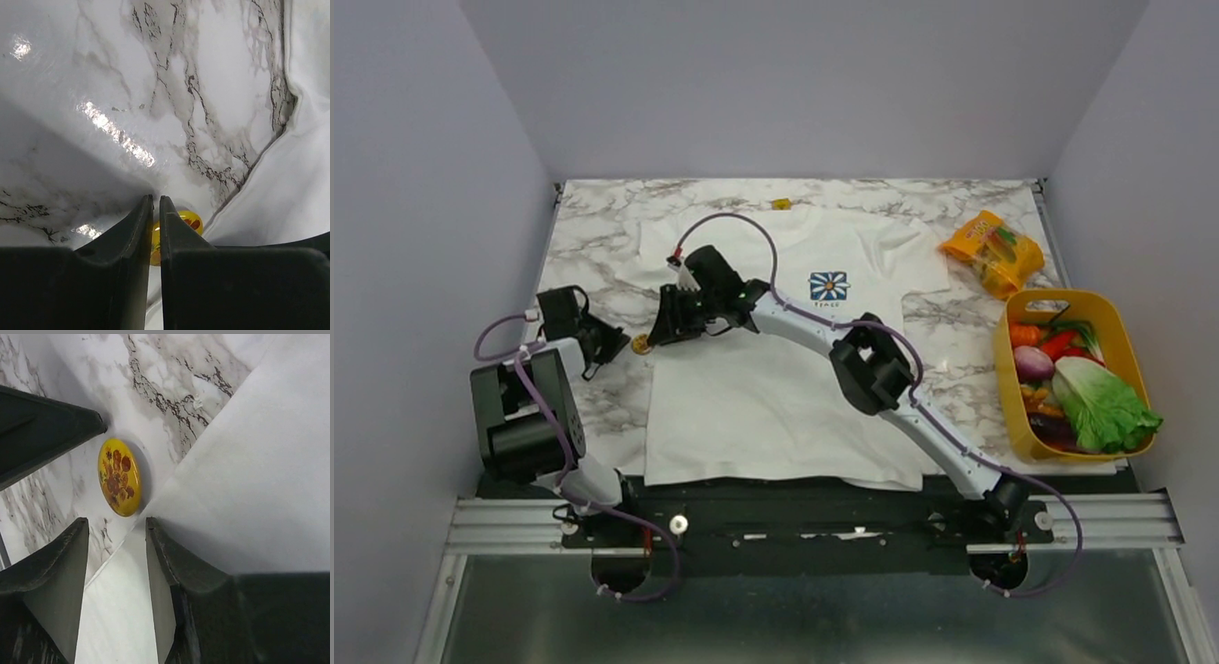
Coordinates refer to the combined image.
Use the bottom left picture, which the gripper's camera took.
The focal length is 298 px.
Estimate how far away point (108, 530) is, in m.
0.187
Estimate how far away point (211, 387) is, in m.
0.117
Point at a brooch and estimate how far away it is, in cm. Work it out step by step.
Position in the image: (118, 477)
Endpoints: (115, 438), (123, 516)
Span in the image = √((123 − 115)² + (516 − 438)²) = 78 px
True span ≈ 4.2 cm
Depth = focal length × true span / span in the image = 298 × 4.2 / 78 = 16.0 cm
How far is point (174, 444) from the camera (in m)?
0.136
